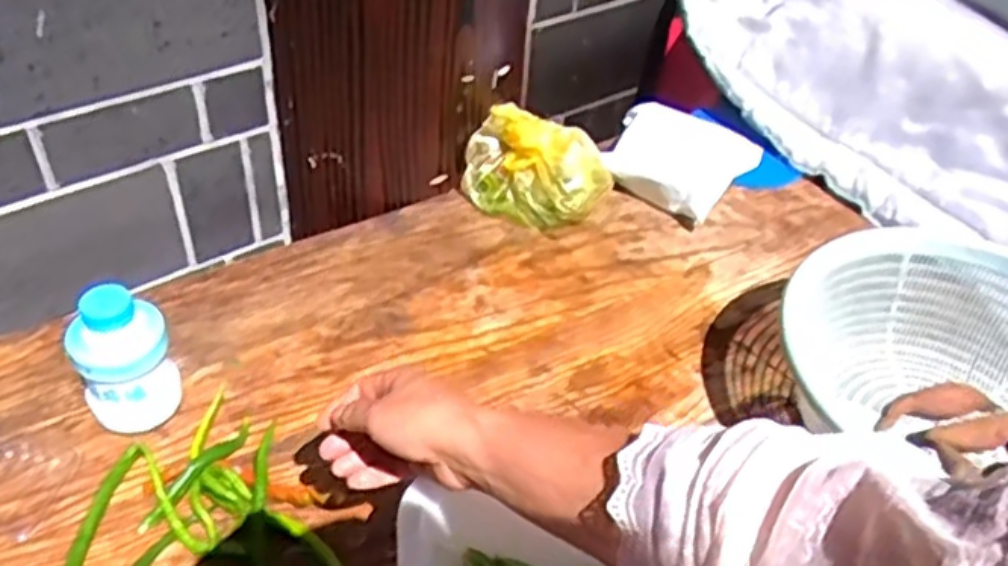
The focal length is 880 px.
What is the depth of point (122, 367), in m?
0.720
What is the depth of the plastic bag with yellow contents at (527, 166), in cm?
103.8
